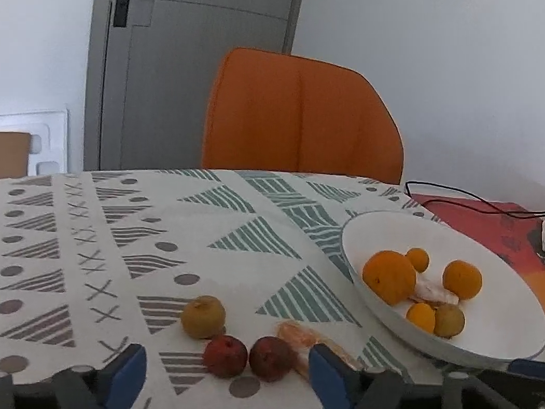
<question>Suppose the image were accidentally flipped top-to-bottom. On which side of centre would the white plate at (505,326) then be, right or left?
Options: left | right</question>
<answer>right</answer>
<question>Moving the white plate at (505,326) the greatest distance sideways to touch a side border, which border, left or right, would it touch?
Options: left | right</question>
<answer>left</answer>
